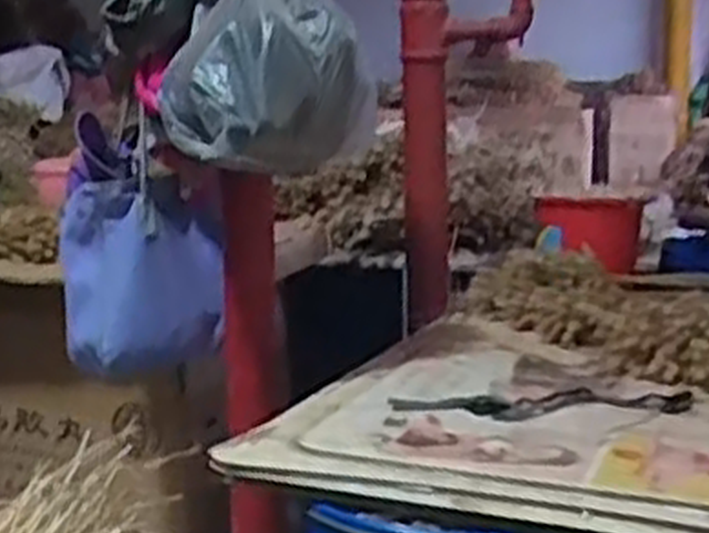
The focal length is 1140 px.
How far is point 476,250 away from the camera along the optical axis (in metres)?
2.57

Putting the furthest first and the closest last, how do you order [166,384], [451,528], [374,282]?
[374,282] → [166,384] → [451,528]

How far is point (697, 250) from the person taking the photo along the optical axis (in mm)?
2687

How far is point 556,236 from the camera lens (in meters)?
2.02

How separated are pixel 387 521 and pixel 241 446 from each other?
0.652 feet

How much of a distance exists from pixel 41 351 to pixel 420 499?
1.05 m

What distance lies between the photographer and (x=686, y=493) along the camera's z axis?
112.9cm

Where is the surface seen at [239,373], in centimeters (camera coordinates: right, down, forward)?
(-18.1, 16.8, 178.6)

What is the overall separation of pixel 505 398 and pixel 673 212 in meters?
1.39

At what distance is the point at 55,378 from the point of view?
2007mm

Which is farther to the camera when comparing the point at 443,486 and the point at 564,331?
the point at 564,331

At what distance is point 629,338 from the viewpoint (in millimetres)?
1585

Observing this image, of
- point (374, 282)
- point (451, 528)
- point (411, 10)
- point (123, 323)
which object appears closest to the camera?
point (451, 528)

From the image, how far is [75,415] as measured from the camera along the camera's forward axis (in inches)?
80.39

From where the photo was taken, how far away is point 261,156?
149.3 centimetres

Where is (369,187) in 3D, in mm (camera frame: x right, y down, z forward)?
(32, -181, 2616)

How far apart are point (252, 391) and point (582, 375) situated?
0.53 m

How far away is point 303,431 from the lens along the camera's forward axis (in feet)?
4.24

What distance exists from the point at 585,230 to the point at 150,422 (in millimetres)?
807

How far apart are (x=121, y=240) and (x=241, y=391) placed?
1.121ft

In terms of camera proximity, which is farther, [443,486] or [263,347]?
[263,347]

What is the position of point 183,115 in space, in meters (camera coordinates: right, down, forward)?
(-0.217, -0.191, 1.430)

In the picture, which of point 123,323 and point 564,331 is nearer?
point 123,323
